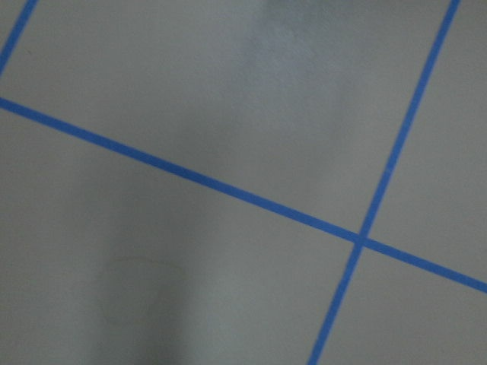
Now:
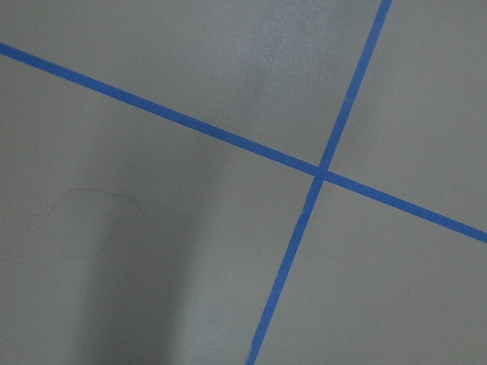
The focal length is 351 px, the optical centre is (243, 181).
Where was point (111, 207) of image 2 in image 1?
[157, 274]
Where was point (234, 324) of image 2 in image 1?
out of view
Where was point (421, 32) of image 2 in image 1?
[457, 103]
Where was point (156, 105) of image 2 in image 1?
[202, 174]
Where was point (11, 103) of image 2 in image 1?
[59, 172]
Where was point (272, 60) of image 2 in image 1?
[314, 130]
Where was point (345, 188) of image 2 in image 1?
[384, 255]
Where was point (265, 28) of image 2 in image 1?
[308, 99]
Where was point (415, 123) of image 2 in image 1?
[450, 191]
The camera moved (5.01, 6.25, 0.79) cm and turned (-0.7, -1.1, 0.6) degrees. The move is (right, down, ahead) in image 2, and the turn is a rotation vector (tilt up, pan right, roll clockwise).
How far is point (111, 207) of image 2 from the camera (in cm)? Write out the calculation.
In image 1: (157, 274)
Lens distortion: small
With the camera's turn undone = (157, 274) rotated by (0.7, 1.1, -0.6) degrees = (165, 270)
Shift in y = 270 - 207 = 63 px
Pixels from centre = 270 - 181 = 89 px
Depth = (focal length * move down - pixels from centre * move ahead) / shift = (351 * 6.25 - 89 * 0.79) / 63 = (2193.75 - 70.31) / 63 = 2123.44 / 63 = 33.7 cm
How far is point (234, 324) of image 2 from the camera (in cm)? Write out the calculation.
In image 1: out of view, so can't triangulate
Depth by eye ~ 34.4 cm
